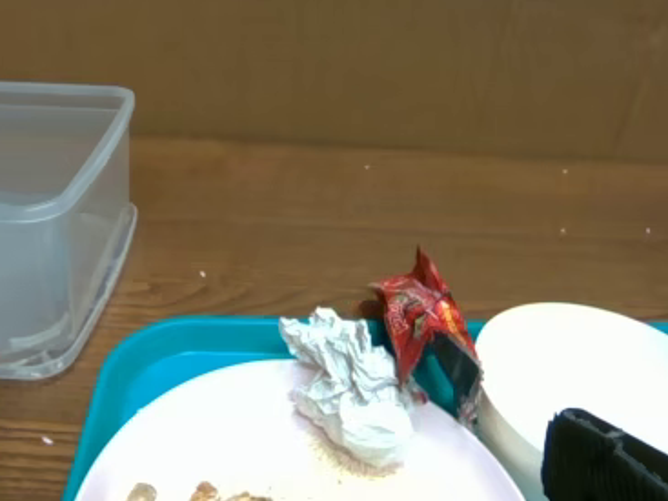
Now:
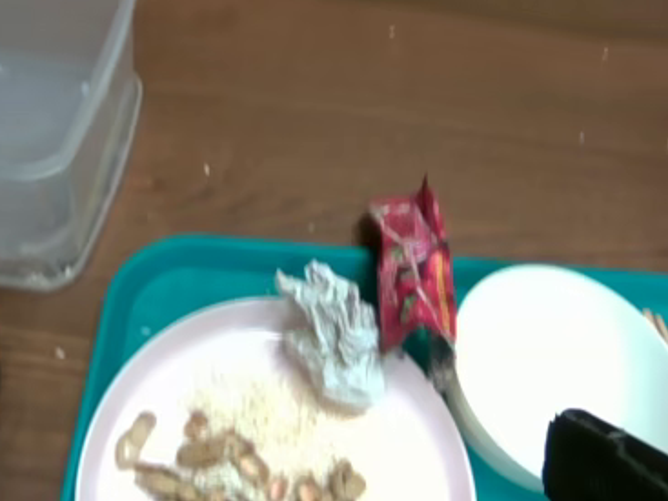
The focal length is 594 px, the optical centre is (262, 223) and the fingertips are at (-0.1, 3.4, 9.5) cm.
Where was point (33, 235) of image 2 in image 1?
[24, 328]
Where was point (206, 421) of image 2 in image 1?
[214, 490]
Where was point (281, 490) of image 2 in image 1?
out of view
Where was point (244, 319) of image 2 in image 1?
[250, 381]
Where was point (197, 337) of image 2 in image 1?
[198, 401]
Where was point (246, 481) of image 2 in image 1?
out of view
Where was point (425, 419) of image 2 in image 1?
[464, 465]
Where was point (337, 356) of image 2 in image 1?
[353, 391]
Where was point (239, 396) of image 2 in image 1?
[249, 458]
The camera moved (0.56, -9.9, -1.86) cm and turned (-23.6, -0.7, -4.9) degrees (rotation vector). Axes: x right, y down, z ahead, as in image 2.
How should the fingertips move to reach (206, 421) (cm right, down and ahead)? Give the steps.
In image 1: (214, 490)
Lens distortion: small
Corrected for the turn = (214, 490) rotated by (23.6, 0.7, 4.9) degrees = (215, 225)
Disparity in y = 225 - 421 = -196 px
Pixels from centre = 225 - 223 = 2 px
Depth = (focal length * move down - pixels from centre * move ahead) / disparity = (594 * (-9.9) - 2 * (-1.86)) / (-196) = (-5880.6 - (-3.72)) / (-196) = -5876.88 / (-196) = 30.0 cm
Right of the camera = (x - centre x) * depth / focal length = (206 - 262) * 30.0 / 594 = -2.8 cm
Down from the camera = (y - centre y) * depth / focal length = (421 - 223) * 30.0 / 594 = 10.0 cm
Offset = (right, down, depth) - fingertips = (-2.8, 10.0, 30.0) - (-0.1, 3.4, 9.5) = (-2.7, 6.6, 20.5) cm
Between the fingers? no
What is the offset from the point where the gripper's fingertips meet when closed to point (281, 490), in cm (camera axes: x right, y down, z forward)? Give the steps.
In image 1: out of view, so can't triangulate
Depth by eye ≈ 27.2 cm
Right of the camera = (x - centre x) * depth / focal length = (281 - 262) * 27.2 / 594 = 0.9 cm
Down from the camera = (y - centre y) * depth / focal length = (490 - 223) * 27.2 / 594 = 12.2 cm
Offset = (right, down, depth) - fingertips = (0.9, 12.2, 27.2) - (-0.1, 3.4, 9.5) = (1.0, 8.8, 17.7) cm
Between the fingers? no
